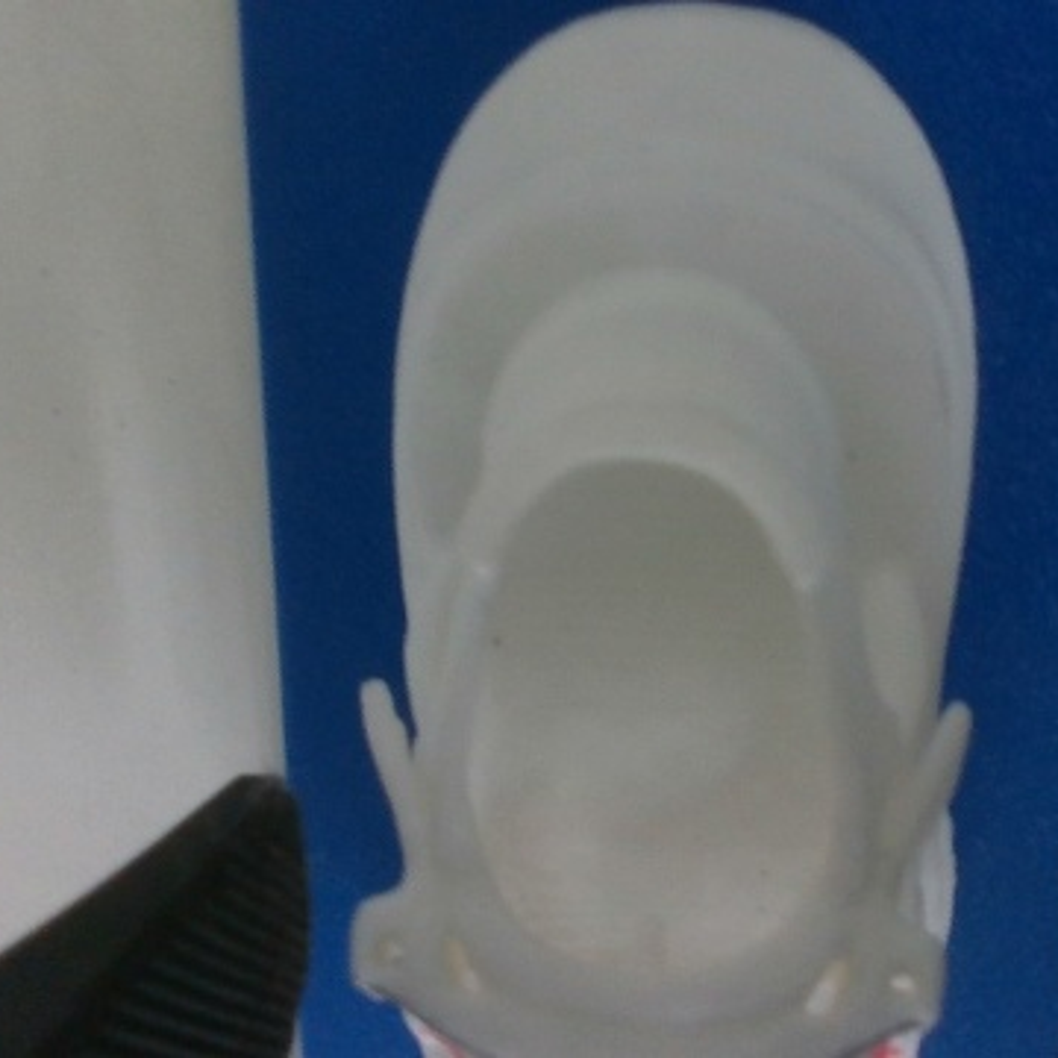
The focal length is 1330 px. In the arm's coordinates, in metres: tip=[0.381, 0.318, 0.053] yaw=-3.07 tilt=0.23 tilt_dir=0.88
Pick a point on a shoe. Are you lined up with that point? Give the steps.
Shoe: at (686, 530)
Where the gripper would land: (722, 672)
Error right in the image ≈ -0.005 m
Error up in the image ≈ 0.017 m
Image right, in the arm's axes = (cos(yaw), sin(yaw)) = (cos(-3.07), sin(-3.07)) = (-0.997, -0.072)
Image up, in the arm's axes = (-sin(yaw), cos(yaw)) = (0.072, -0.997)
Move = error right × image right + error up × image up = -0.005 × (-0.997, -0.072) + 0.017 × (0.072, -0.997) = (0.006, -0.017) m
Goal = tip + move = (0.381, 0.318) + (0.006, -0.017) = (0.387, 0.301) m
Distance to move = √(0.006² + (-0.017)²) = 0.018 m
Lined up (within 0.02 m)? 0.018 < 0.02, so yes
